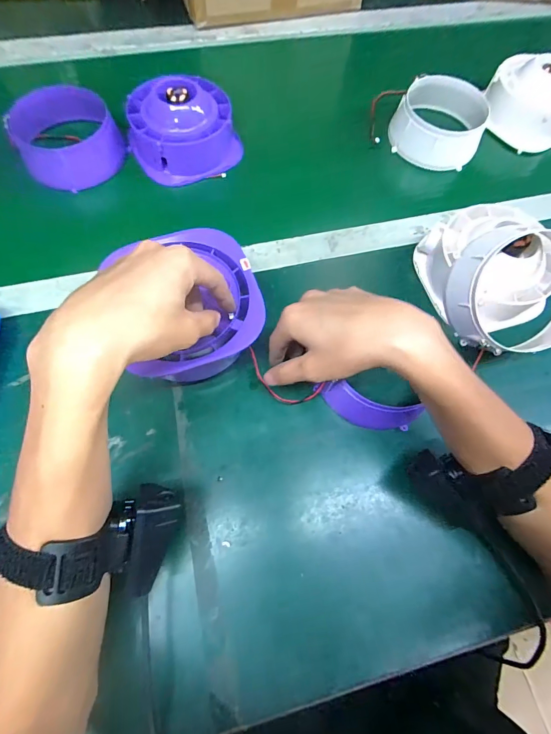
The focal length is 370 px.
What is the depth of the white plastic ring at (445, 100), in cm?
51.5
